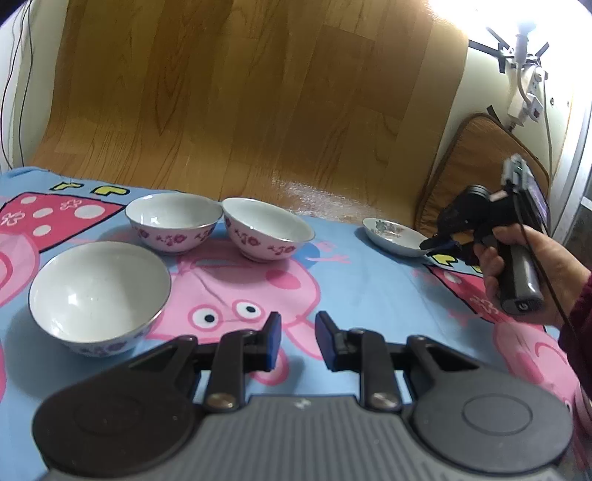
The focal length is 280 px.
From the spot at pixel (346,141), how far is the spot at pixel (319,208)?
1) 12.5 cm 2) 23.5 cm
1
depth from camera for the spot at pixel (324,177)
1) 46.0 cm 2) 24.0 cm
1
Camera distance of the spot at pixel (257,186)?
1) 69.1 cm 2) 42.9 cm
2
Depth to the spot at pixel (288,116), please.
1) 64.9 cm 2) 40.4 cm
2
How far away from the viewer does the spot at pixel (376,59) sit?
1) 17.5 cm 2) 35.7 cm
2
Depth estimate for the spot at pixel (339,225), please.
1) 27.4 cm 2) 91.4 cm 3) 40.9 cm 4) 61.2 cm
3
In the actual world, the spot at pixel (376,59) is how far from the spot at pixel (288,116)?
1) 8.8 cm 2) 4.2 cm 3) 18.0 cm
3
